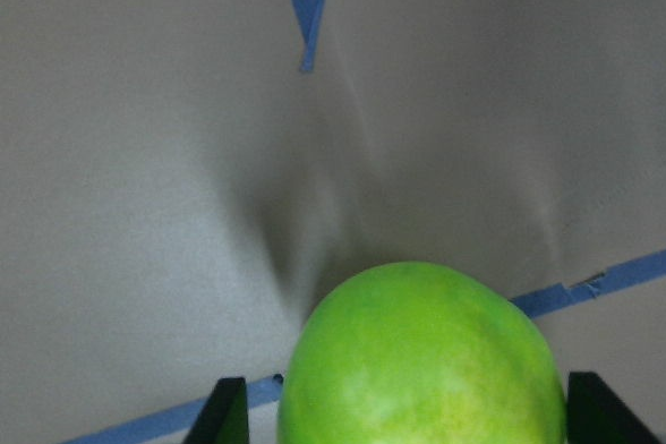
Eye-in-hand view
Laterally, the green apple near (419, 372) lies away from the gripper tips by 0.1 cm to the right.
To aim directly at the green apple near (419, 372), the end effector must shift, in its own camera frame, up.
